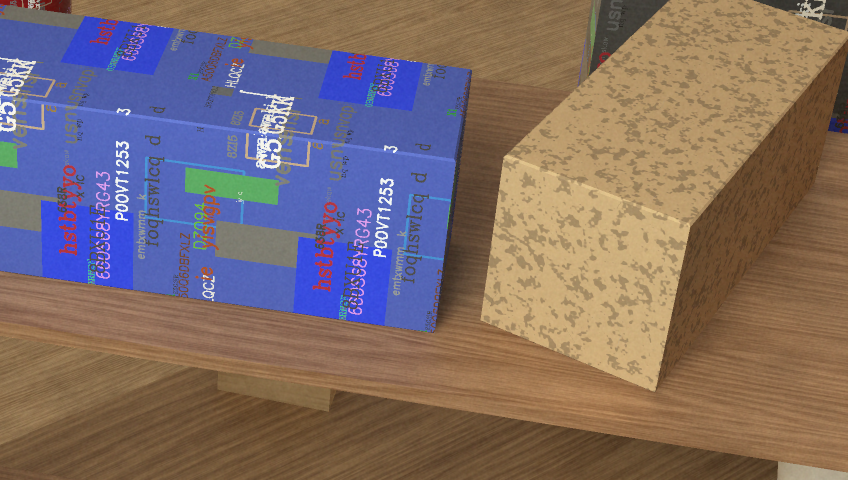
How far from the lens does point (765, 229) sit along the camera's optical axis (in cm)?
76.5

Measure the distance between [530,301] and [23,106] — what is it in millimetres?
194

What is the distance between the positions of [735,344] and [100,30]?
264 millimetres

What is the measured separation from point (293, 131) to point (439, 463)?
1.480ft

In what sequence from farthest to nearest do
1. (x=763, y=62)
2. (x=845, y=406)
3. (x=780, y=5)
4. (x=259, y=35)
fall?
(x=259, y=35) → (x=780, y=5) → (x=763, y=62) → (x=845, y=406)

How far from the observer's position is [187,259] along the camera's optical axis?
2.309 feet

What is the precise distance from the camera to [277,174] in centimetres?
67.9

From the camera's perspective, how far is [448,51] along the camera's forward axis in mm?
3057

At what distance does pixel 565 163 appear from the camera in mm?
677

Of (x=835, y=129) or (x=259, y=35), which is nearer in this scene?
(x=835, y=129)

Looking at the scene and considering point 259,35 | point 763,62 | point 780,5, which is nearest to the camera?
point 763,62

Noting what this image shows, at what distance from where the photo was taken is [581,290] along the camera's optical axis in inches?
27.12

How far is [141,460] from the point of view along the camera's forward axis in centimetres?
106.8

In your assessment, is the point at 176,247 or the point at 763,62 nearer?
the point at 176,247

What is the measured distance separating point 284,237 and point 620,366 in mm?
130

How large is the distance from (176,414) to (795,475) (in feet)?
1.141

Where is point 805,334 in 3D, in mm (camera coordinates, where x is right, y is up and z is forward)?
(145, -36, 733)

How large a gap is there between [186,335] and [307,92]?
98mm

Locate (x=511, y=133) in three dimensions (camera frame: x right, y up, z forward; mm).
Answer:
(38, 46, 832)

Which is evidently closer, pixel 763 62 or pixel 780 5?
pixel 763 62

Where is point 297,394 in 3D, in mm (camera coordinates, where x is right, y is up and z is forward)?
(-73, -89, 1114)

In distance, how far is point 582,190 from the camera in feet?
2.191

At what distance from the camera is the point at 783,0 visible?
0.984 meters
